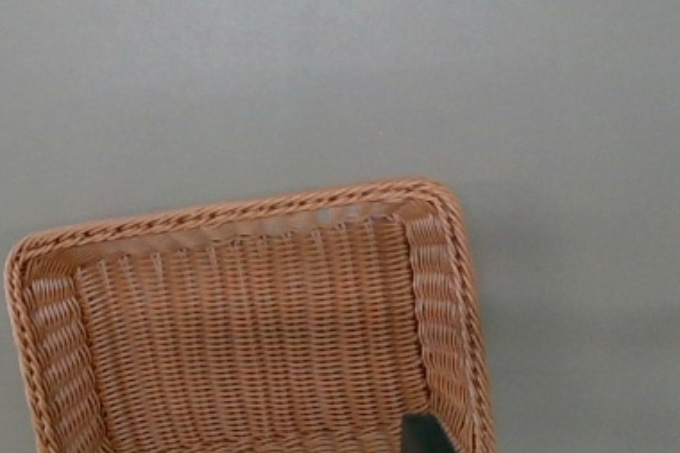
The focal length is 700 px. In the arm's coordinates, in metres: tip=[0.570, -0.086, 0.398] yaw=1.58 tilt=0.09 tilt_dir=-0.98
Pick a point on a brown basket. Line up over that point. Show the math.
Brown basket: at (229, 357)
Spot straight below the gripper: (265, 177)
Offset right in the image ≈ -0.030 m
Offset up in the image ≈ -0.148 m
Image right, in the arm's axes = (cos(yaw), sin(yaw)) = (cos(1.58), sin(1.58)) = (-0.009, 1.000)
Image up, in the arm's axes = (-sin(yaw), cos(yaw)) = (-1.000, -0.009)
Move = offset right · image right + offset up · image up = -0.030 · (-0.009, 1.000) + (-0.148) · (-1.000, -0.009) = (0.148, -0.029) m
Goal = tip + move = (0.570, -0.086) + (0.148, -0.029) = (0.718, -0.115) m
Length of the move = √(0.148² + (-0.029)²) = 0.151 m
Lined up already (within 0.02 m)? 0.151 ≥ 0.02, so no
